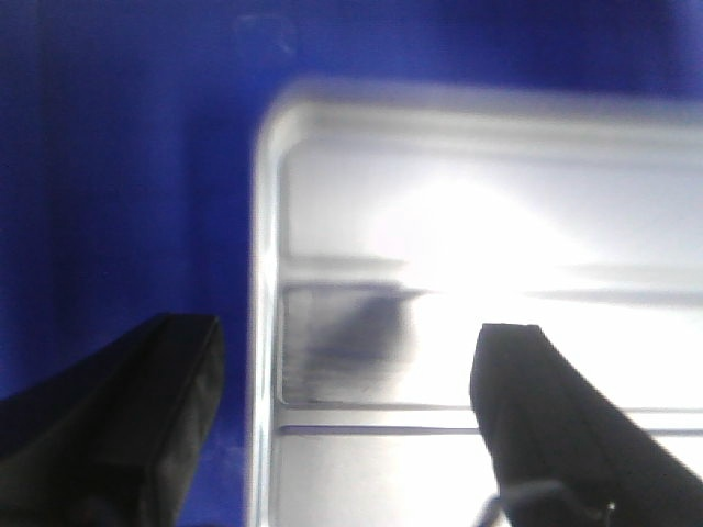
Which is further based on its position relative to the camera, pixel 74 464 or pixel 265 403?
pixel 265 403

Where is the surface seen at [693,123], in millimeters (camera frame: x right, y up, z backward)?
(128, 42, -197)

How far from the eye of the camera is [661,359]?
0.183 m

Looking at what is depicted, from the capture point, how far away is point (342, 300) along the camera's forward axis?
17.1cm

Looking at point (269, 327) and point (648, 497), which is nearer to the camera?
point (648, 497)

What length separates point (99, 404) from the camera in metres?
0.080

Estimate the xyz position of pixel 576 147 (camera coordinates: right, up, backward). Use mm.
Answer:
(78, 30, -178)

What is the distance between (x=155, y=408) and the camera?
83mm

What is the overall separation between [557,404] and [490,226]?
0.093m

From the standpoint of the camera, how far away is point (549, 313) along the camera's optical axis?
0.589ft

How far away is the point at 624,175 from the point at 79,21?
25.1 centimetres

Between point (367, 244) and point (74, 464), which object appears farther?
point (367, 244)

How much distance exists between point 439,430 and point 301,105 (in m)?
0.116

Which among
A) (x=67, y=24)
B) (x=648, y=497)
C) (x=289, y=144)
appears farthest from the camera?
(x=67, y=24)

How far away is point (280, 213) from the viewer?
17.1cm

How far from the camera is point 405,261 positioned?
172mm

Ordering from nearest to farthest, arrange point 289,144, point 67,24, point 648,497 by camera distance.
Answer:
point 648,497 → point 289,144 → point 67,24

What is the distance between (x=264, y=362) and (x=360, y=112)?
0.290 ft

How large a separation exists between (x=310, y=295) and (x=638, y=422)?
0.118 meters

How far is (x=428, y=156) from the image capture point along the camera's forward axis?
171mm

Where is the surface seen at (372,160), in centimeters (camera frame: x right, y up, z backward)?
(1.1, 2.4, -16.8)

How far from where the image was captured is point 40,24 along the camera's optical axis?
268mm

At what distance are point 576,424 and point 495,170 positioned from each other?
0.345ft
